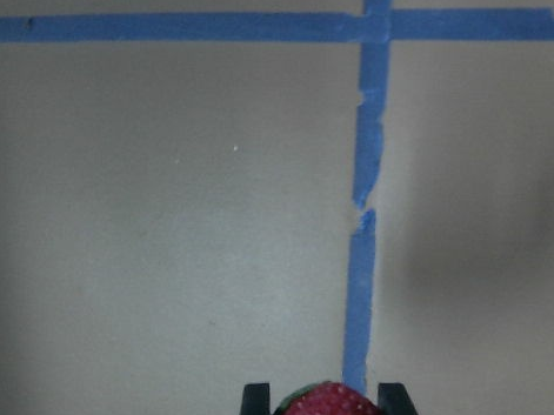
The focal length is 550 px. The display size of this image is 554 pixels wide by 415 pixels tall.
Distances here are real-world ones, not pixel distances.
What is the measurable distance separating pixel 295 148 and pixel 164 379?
0.12m

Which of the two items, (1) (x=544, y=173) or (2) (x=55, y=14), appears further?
(2) (x=55, y=14)

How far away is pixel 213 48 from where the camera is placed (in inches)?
7.97

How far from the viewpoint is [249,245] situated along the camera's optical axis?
0.21 meters

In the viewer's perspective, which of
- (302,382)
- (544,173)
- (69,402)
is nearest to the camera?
(544,173)

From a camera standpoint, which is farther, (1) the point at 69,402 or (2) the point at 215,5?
(1) the point at 69,402

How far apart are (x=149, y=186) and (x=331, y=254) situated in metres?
0.08

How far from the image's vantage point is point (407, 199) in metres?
0.19

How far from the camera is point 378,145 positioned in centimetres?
19.2

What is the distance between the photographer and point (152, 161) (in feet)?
0.72

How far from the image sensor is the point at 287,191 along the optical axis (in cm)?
20.5

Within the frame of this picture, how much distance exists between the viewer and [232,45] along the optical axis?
0.20 meters

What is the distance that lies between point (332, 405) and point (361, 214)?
0.266 feet

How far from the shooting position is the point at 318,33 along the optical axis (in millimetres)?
190

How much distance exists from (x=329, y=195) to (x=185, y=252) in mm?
65

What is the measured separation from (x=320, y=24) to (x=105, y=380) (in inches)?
7.12

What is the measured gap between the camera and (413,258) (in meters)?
0.20

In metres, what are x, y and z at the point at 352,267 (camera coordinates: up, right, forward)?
(-0.023, 0.028, 0.204)

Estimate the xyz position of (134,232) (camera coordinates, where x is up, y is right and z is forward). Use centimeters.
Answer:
(-1.0, -5.9, 22.8)

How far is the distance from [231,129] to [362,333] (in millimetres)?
92

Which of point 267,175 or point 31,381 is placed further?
point 31,381

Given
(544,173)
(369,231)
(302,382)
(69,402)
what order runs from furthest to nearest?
(69,402)
(302,382)
(369,231)
(544,173)

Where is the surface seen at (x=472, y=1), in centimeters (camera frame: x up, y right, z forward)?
(6.6, 6.2, 17.5)
